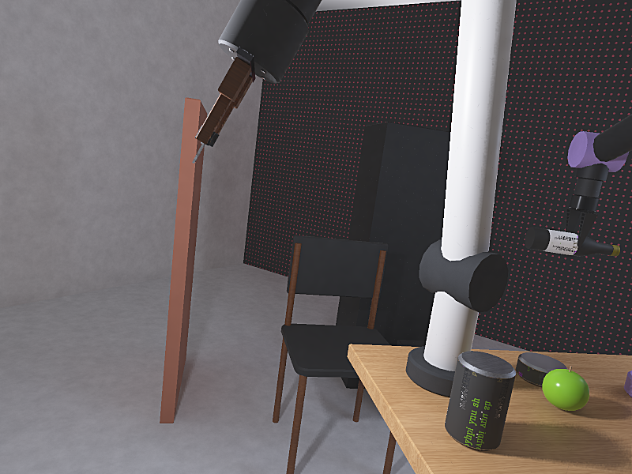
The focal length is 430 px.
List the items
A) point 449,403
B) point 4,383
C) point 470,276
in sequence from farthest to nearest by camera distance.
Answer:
point 4,383 → point 470,276 → point 449,403

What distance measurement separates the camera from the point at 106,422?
1.790 meters

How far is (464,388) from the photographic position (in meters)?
0.571

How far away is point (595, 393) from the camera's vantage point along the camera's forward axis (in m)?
0.785

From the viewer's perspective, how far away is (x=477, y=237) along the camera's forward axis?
675 mm

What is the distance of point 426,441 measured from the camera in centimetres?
57.7

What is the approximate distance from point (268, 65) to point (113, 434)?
1781 millimetres

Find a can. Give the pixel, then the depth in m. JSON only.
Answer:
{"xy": [479, 400], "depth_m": 0.558}

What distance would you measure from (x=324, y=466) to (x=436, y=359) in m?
1.209

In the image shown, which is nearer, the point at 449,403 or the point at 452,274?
the point at 449,403

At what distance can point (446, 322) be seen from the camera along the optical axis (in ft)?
2.331

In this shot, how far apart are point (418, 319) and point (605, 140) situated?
4.781 ft

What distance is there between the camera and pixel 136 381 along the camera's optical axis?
6.938ft

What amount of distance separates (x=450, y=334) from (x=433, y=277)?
0.315 ft

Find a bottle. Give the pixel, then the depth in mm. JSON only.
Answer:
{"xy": [566, 243], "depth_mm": 1153}

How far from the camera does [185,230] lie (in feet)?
5.552

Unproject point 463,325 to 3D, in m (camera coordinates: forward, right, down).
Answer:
(0.705, 0.239, 0.143)

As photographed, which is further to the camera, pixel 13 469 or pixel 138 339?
pixel 138 339

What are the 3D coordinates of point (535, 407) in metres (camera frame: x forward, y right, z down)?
(0.707, 0.356, 0.277)
